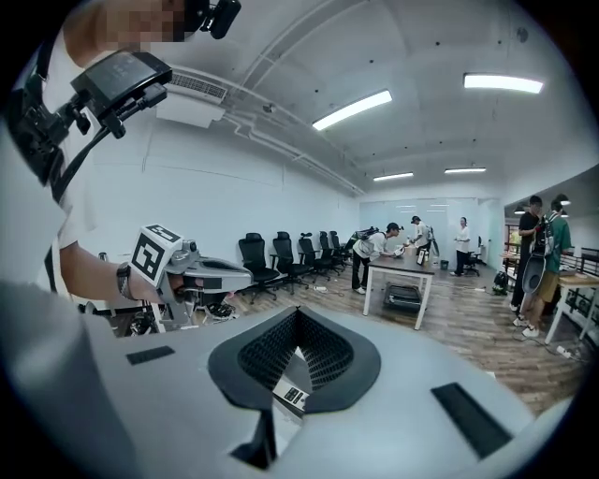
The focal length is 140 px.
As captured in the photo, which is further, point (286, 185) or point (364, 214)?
point (364, 214)

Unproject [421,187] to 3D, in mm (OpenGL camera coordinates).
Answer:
(4514, 1936, -3998)

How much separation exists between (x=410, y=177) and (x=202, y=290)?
6.476m

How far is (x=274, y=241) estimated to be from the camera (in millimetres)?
2975

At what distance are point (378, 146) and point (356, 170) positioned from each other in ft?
4.638

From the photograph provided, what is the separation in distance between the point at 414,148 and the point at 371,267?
4.424 metres

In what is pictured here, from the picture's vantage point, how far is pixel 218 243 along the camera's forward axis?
230.9cm

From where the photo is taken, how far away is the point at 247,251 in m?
2.569

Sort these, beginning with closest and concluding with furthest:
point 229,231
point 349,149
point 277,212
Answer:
point 229,231 → point 277,212 → point 349,149

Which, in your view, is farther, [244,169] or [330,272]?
[330,272]

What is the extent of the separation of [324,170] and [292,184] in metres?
1.024

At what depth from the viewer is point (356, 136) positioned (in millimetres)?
3207

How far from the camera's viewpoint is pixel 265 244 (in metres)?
2.961

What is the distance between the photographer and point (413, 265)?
1.551 metres

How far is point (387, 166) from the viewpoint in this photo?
439.6 cm

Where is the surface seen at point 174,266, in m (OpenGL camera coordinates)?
(-0.189, -0.039, -0.175)

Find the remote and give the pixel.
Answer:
[292, 395]

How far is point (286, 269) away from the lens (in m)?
2.831
